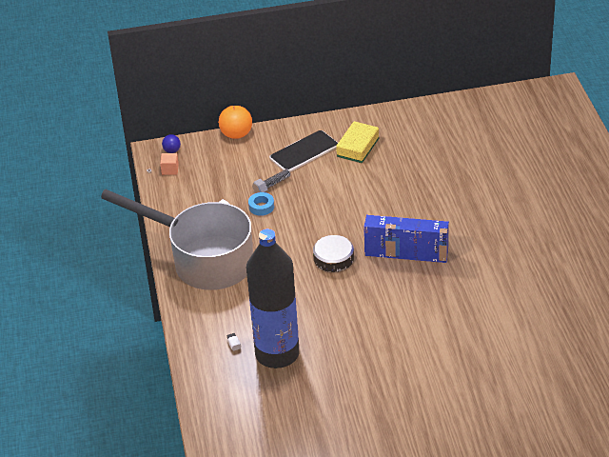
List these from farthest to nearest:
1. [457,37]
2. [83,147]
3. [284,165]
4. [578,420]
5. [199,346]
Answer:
[83,147] > [457,37] > [284,165] > [199,346] > [578,420]

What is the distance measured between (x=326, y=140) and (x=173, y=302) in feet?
1.95

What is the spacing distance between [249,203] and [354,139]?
0.30 m

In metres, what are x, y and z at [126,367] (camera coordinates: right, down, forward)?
(-0.477, 0.372, 4.031)

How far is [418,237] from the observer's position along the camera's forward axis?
10.187 ft

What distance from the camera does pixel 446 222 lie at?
310.7 cm

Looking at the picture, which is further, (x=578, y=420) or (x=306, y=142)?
(x=306, y=142)

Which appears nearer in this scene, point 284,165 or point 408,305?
point 408,305

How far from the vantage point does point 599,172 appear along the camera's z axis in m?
3.33

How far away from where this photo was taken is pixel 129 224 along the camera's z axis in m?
4.46

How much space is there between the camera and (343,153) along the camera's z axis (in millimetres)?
3400

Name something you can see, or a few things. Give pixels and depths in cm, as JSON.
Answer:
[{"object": "bolt", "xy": [270, 181], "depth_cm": 332.9}, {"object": "sponge", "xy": [357, 142], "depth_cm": 340.0}]

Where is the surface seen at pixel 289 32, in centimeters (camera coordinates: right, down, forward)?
(-3.5, -46.9, 361.7)

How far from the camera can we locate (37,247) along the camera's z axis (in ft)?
14.47

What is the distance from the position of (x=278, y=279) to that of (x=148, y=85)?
1.01 meters

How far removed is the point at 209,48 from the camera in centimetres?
360.1

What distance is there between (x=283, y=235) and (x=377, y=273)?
0.23 m

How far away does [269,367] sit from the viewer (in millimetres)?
2941
